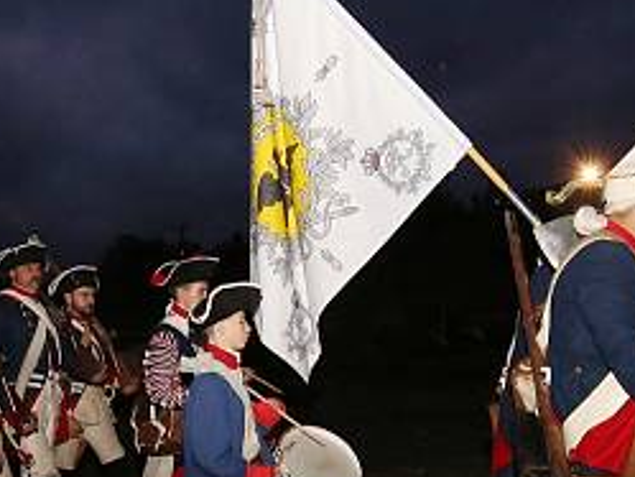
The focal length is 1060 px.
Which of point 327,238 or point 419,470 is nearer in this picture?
point 327,238

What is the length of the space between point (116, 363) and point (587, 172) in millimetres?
4773

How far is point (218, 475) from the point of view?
16.6 feet

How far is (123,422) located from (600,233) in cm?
1164

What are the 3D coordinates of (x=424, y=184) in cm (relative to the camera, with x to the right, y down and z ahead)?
(46, -23, 478)

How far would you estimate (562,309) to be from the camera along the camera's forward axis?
15.6 feet

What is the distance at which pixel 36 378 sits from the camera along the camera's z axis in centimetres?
799

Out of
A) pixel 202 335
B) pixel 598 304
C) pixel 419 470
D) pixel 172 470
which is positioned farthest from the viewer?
pixel 419 470

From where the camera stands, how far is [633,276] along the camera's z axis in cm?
457

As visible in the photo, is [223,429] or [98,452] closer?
[223,429]

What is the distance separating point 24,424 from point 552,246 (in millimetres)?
4245

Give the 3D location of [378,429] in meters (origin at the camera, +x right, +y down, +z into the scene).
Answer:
(0.81, 2.62, 14.54)

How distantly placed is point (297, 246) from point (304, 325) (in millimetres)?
365

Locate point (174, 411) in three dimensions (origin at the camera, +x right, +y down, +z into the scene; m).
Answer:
(-0.92, 1.11, 6.72)

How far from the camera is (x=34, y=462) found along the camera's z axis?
25.7 feet

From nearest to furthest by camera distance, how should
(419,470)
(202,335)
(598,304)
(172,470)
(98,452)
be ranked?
(598,304), (202,335), (172,470), (98,452), (419,470)

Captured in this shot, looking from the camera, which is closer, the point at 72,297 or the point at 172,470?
the point at 172,470

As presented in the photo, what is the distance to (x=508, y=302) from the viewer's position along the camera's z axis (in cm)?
3476

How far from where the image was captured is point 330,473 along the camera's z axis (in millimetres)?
5544

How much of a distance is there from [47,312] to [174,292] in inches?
68.3

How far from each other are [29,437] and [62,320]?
40.0 inches

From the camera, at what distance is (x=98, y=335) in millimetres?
8500

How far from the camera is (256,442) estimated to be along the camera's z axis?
5.33m
